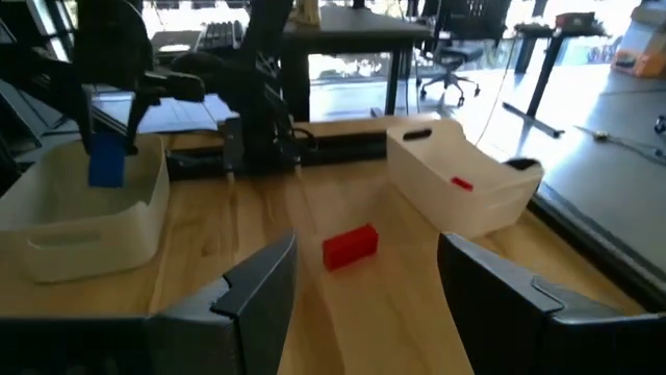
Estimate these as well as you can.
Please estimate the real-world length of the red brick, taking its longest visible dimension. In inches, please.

2.8 inches

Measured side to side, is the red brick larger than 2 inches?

no

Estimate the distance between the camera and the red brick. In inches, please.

15.1 inches

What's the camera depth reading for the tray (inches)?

12.6 inches

